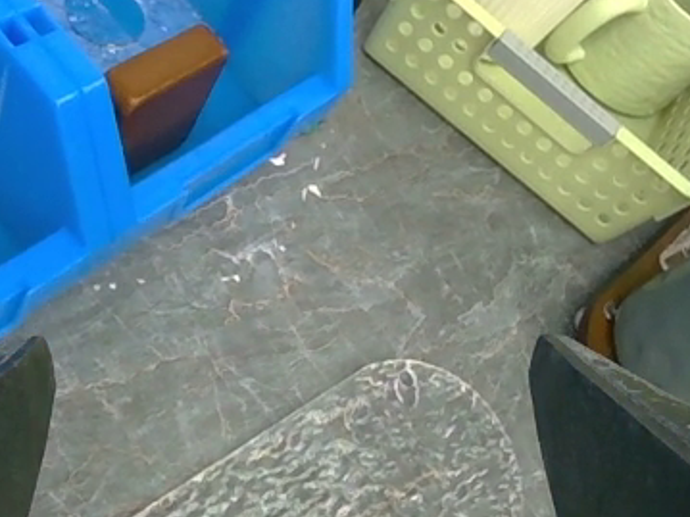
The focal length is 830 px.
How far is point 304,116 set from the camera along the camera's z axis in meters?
0.395

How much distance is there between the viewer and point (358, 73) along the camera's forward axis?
1.624 feet

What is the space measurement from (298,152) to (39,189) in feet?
0.551

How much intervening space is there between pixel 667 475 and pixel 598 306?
14.92 inches

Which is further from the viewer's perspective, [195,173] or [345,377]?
[345,377]

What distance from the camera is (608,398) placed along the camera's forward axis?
11.3 cm

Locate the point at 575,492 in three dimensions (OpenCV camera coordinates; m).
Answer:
(0.034, 0.035, 0.127)

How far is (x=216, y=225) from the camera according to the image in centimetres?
41.1

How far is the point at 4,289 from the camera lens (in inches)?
11.67

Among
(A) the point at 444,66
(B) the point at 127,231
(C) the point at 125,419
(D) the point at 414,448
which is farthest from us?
(A) the point at 444,66

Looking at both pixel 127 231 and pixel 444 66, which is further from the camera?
pixel 444 66

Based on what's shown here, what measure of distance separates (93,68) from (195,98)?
0.088 metres

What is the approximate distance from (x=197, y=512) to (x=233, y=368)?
6.8 cm

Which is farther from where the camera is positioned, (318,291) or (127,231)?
(318,291)

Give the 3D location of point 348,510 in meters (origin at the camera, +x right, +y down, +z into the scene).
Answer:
(0.001, 0.115, 0.380)

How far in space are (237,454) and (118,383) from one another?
61mm

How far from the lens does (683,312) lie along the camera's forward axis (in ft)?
1.336

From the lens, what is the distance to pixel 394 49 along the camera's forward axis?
48.3 centimetres

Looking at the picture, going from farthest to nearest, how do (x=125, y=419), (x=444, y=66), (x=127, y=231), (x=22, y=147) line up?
(x=444, y=66) → (x=125, y=419) → (x=127, y=231) → (x=22, y=147)

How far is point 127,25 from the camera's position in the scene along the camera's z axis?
349 mm

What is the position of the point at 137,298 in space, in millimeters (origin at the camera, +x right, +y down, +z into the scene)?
(-96, 19, 378)

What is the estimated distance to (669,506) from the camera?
9.6 centimetres

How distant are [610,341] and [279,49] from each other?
233mm
